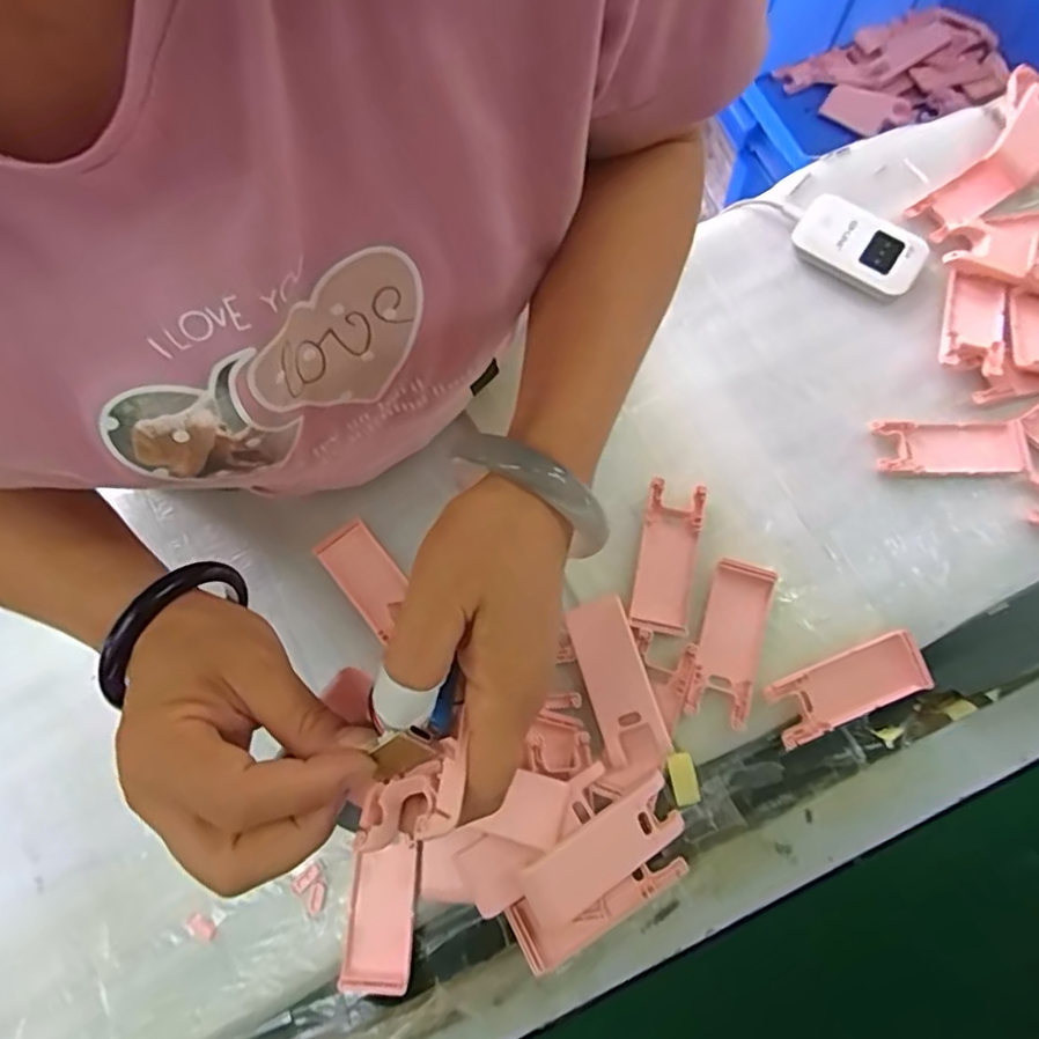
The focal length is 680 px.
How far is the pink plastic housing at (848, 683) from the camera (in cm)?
43.2
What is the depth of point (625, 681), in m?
0.42
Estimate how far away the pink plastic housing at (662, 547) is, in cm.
45.6
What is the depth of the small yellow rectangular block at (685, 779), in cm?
42.6
